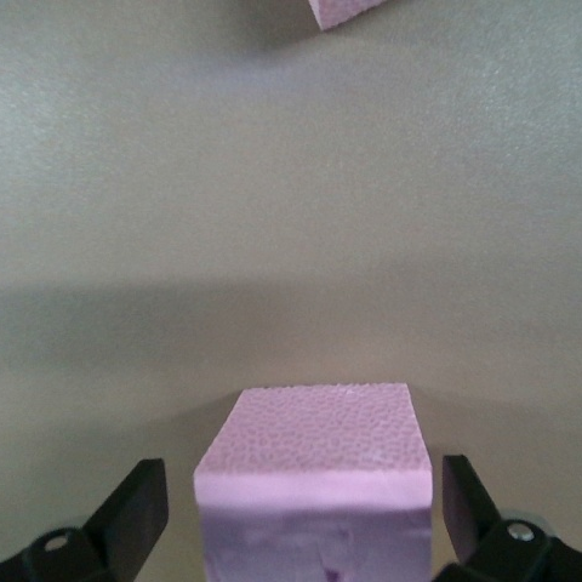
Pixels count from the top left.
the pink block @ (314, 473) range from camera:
4.6 in.
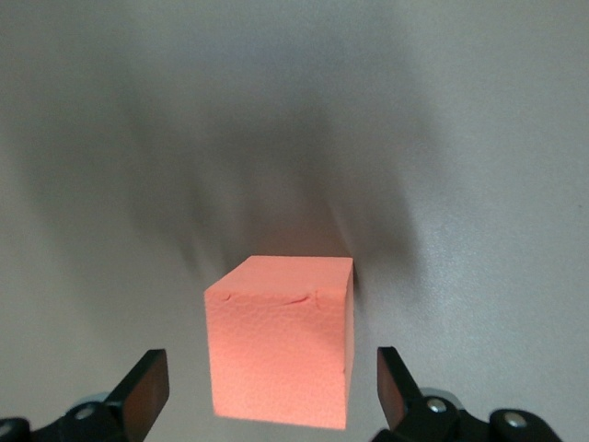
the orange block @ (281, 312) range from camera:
5.5 in.
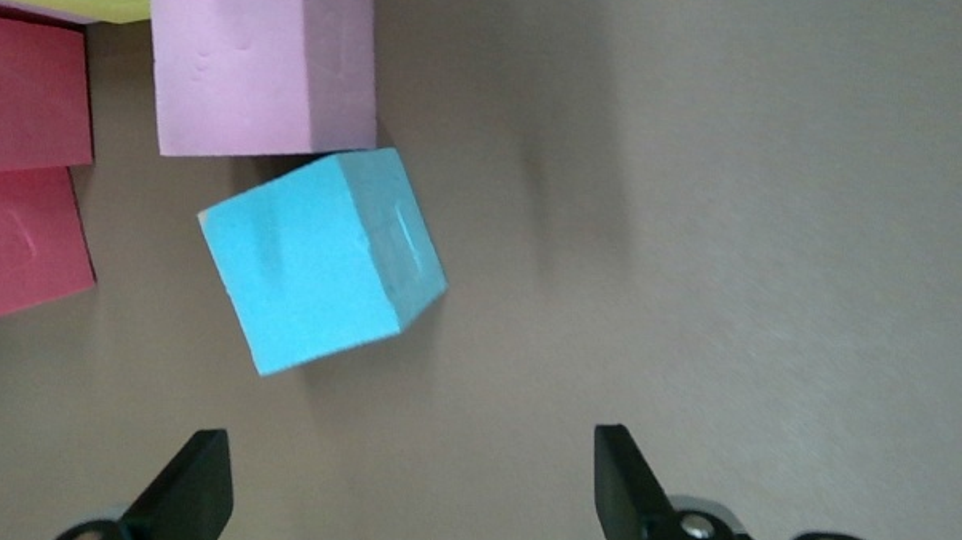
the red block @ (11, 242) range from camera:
10.0 in.
